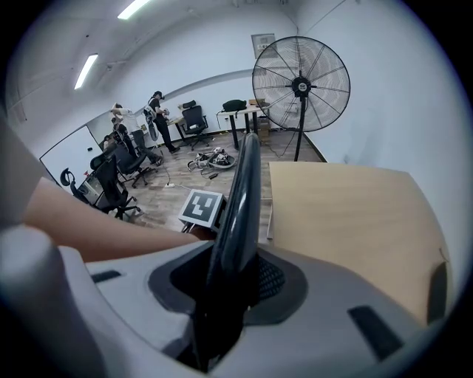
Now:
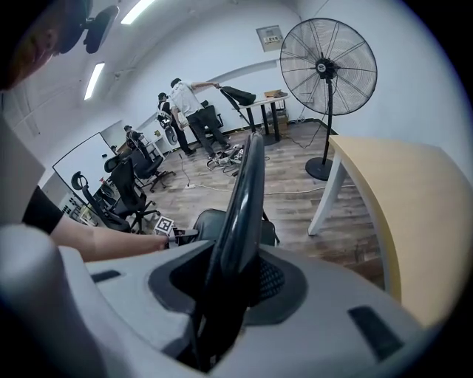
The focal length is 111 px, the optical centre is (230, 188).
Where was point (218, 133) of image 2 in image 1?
[202, 134]
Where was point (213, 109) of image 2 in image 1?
[200, 110]
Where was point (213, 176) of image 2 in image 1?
[192, 177]
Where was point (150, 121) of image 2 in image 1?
[137, 115]
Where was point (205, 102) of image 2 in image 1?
[193, 102]
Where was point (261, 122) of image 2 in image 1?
[244, 128]
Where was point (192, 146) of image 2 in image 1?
[176, 144]
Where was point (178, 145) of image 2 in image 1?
[162, 142]
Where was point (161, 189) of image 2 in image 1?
[143, 185]
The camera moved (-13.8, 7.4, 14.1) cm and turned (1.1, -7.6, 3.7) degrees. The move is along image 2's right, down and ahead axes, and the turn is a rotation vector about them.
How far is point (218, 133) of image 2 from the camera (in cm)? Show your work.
Match in image 1: (202, 134)
Lens distortion: small
Without the rotation = (202, 134) rotated by (-1.1, 7.6, -3.7) degrees = (214, 139)
Shift in y = 139 − 133 = 6 px, too small to triangulate
Depth by eye ≈ 209.3 cm
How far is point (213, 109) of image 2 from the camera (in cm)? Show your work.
Match in image 1: (200, 110)
Lens distortion: too large to triangulate
Depth by eye ≈ 255.2 cm
